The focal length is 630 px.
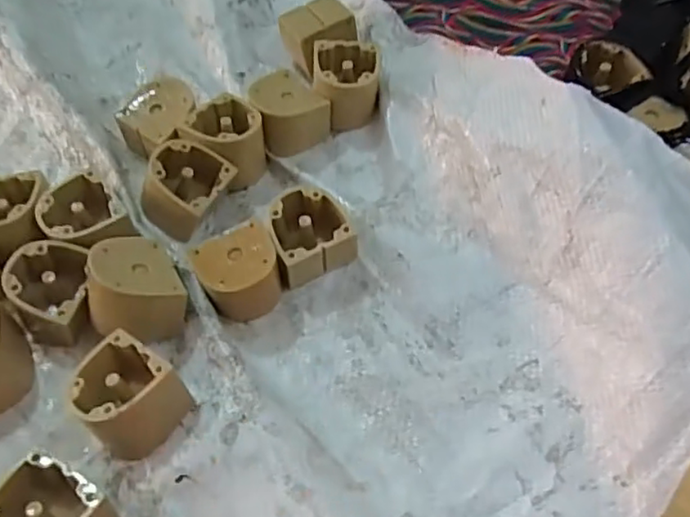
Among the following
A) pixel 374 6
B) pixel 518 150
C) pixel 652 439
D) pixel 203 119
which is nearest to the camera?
pixel 652 439

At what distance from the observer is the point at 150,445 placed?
0.321m

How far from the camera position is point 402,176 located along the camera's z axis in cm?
42.6

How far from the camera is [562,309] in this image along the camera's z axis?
363 millimetres

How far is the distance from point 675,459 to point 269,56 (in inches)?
15.57

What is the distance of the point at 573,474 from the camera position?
1.068 feet

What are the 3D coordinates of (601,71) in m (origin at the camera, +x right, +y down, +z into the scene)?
(0.180, -0.131, 0.449)

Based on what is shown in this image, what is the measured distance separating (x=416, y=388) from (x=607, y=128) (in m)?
0.182

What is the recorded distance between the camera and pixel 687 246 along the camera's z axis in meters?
0.325

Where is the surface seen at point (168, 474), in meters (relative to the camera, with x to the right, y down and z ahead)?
(-0.088, 0.108, 0.315)

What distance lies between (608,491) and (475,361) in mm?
93

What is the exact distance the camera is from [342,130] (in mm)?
456

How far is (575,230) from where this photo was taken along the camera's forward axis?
357 mm

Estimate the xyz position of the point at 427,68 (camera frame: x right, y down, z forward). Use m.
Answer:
(0.059, -0.135, 0.451)

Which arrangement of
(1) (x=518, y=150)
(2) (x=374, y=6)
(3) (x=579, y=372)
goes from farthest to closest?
1. (2) (x=374, y=6)
2. (1) (x=518, y=150)
3. (3) (x=579, y=372)

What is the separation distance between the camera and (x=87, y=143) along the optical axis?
0.427 metres

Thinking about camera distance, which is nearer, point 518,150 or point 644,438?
point 644,438

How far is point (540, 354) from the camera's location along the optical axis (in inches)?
14.24

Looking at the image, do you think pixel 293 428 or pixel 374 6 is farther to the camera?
pixel 374 6

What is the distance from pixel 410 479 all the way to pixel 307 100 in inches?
10.05

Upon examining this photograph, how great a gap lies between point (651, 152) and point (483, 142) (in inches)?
3.74

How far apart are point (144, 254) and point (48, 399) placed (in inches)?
3.80
